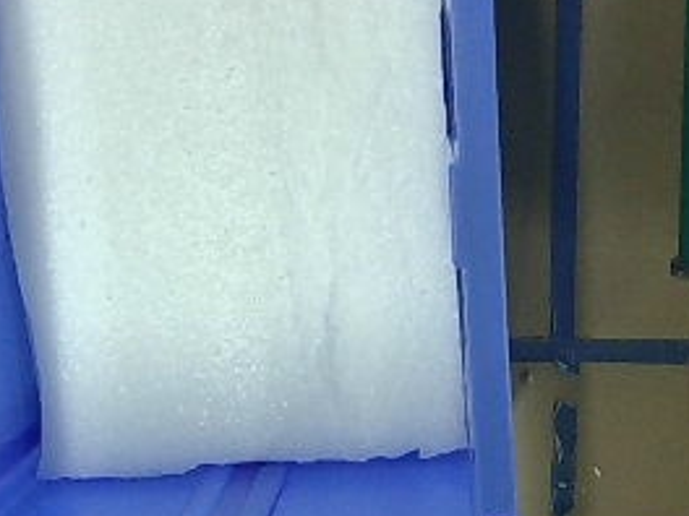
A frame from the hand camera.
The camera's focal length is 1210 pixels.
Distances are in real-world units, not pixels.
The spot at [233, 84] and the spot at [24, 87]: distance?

About 7.8 cm, straight-line.

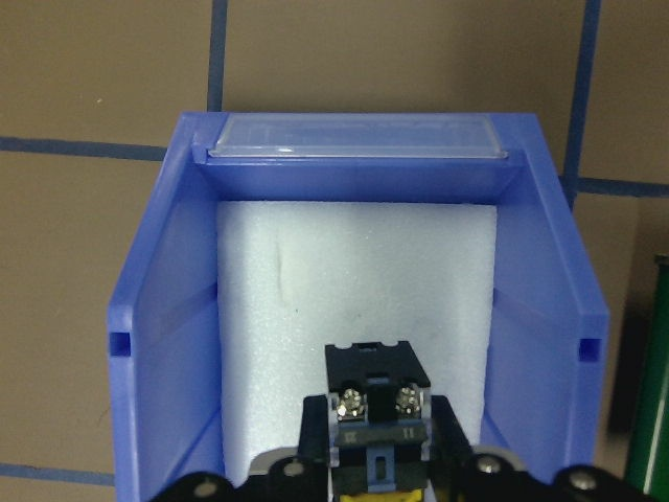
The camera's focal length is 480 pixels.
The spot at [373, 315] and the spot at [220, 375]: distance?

About 10.5 cm, straight-line.

